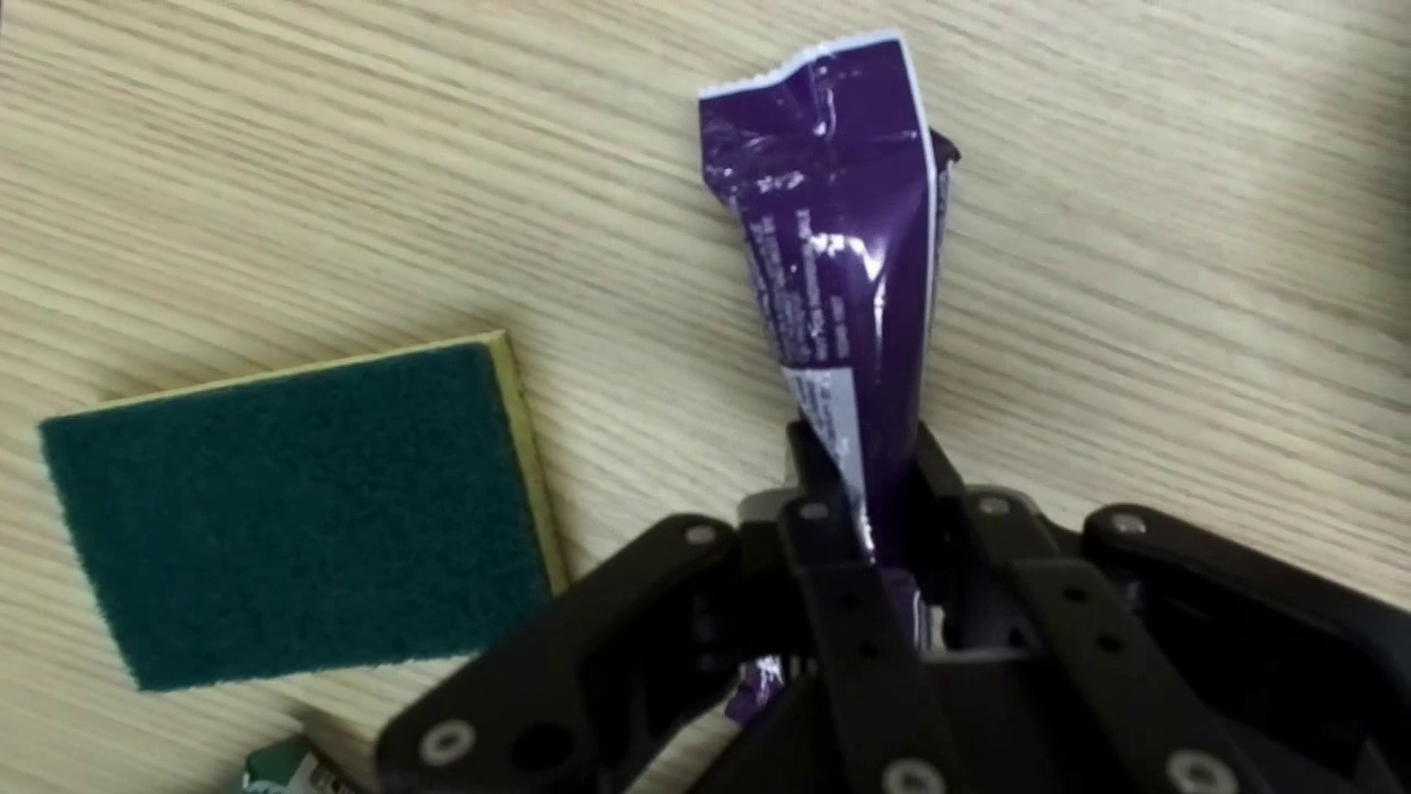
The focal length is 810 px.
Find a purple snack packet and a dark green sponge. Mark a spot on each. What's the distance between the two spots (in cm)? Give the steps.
Purple snack packet: pixel (825, 158), depth ≈ 13.1 cm
Dark green sponge: pixel (305, 505), depth ≈ 17.9 cm
Gap in the image plane ≈ 12.5 cm
Depth gap = 17.9 - 13.1 = 4.8 cm
Distance = √(gap in the image plane² + depth gap²) = √(12.5² + 4.8²) = 13.4 cm
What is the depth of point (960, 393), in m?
0.175
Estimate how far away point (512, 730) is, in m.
0.086
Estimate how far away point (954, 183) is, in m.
0.165
